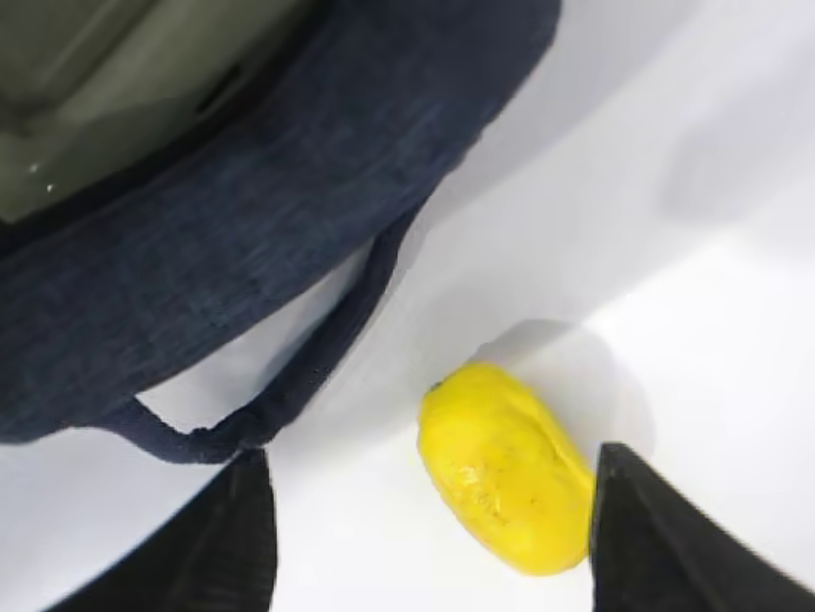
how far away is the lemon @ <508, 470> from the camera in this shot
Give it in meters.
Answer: Around 0.228 meters.
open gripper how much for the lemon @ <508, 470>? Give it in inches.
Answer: Around 1.7 inches.
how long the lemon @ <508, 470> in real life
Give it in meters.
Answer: Around 0.070 meters.
